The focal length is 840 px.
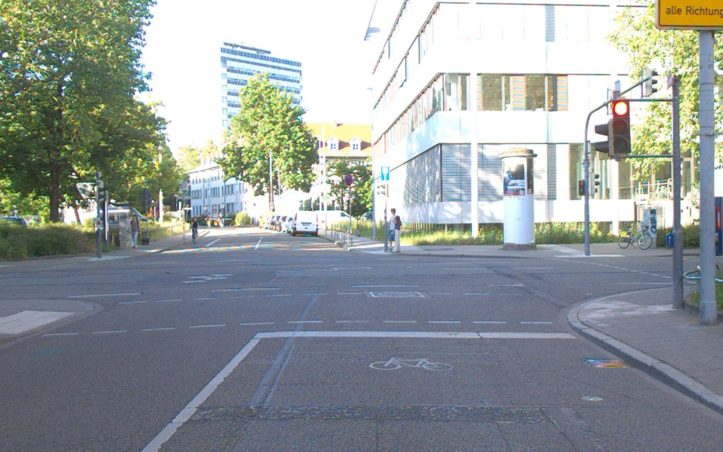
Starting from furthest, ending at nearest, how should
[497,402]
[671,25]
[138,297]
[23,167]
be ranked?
[23,167]
[138,297]
[671,25]
[497,402]

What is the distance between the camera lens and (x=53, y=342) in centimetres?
1181

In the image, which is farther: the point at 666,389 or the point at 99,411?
the point at 666,389

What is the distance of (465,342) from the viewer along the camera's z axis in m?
10.6

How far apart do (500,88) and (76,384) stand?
45.9m

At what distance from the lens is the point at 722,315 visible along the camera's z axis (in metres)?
11.3

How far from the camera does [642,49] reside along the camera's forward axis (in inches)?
1234

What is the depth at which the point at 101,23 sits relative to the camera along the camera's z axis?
33247 mm

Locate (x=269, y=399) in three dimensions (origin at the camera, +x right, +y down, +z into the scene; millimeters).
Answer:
(-788, 1428, 7366)

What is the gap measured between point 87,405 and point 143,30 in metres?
30.8

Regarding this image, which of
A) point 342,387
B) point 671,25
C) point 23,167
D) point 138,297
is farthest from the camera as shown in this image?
point 23,167

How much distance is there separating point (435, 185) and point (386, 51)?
103 feet

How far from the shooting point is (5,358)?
10.6 meters

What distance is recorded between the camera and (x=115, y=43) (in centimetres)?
3658

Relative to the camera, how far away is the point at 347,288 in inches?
704

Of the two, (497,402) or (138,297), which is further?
(138,297)

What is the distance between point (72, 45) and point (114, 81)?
205cm

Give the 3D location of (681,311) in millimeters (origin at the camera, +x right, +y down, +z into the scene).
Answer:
(4920, 1246, 12696)

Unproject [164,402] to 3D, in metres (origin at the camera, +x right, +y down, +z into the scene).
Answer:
(-1.69, 1.45, 7.42)

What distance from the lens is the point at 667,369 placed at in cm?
849

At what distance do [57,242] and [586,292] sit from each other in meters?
26.1

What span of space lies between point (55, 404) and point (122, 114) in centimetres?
3717

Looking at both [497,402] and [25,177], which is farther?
[25,177]
